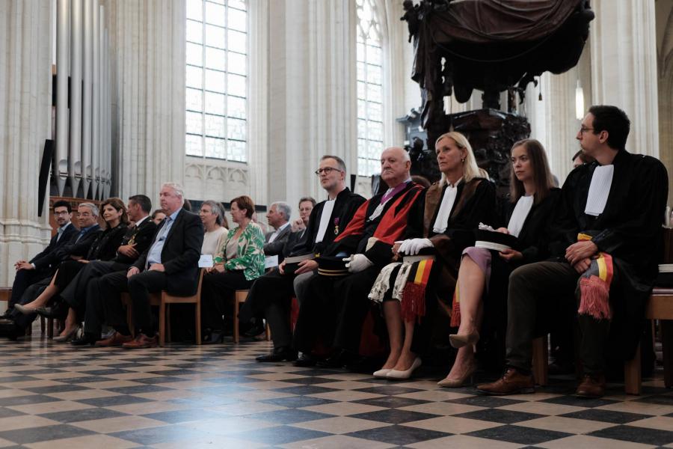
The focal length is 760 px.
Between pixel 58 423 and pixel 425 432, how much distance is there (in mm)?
1407

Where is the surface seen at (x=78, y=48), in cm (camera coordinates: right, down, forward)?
(-524, -358, 1545)

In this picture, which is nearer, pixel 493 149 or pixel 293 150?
pixel 493 149

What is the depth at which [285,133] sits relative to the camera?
1247 cm

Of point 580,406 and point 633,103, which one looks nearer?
point 580,406

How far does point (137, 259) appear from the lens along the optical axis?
7457 mm

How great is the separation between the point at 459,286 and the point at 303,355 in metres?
1.55

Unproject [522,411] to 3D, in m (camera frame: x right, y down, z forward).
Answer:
(0.79, 0.79, 3.22)

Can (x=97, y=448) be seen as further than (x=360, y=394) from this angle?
No

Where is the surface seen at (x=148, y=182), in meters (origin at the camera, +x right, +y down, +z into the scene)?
(-4.13, -0.93, 16.73)

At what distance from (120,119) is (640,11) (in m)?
10.7

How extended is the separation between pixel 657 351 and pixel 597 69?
8.46 meters

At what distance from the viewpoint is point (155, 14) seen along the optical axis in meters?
17.3

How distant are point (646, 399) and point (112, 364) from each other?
11.3 feet

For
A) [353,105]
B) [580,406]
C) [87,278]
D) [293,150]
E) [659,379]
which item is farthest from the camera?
[353,105]

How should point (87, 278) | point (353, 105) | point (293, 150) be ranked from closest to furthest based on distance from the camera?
1. point (87, 278)
2. point (293, 150)
3. point (353, 105)

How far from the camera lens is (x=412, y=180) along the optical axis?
547 centimetres

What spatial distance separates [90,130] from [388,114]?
1196 cm

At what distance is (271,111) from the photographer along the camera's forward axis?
502 inches

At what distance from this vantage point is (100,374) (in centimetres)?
461

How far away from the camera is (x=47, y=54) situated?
1227 centimetres

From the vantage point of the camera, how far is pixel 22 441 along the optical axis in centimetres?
259

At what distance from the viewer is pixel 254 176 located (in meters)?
20.9
